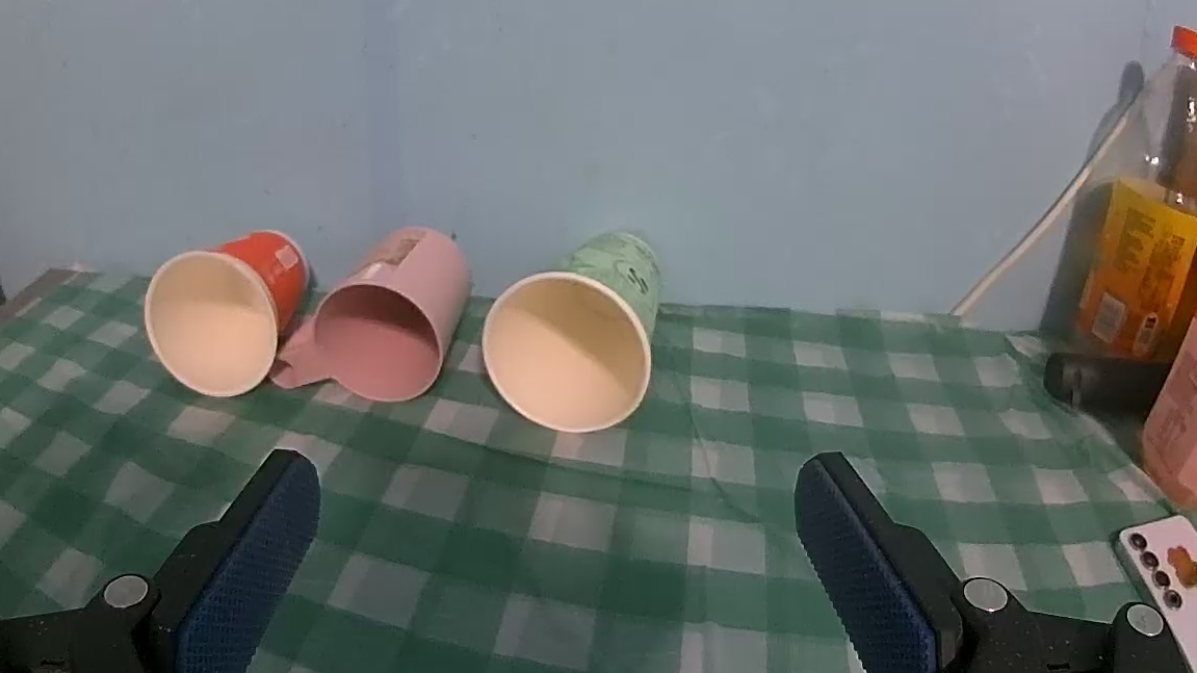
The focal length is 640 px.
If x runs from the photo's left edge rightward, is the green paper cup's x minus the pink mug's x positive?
yes
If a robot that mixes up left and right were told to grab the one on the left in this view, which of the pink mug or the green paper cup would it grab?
the green paper cup
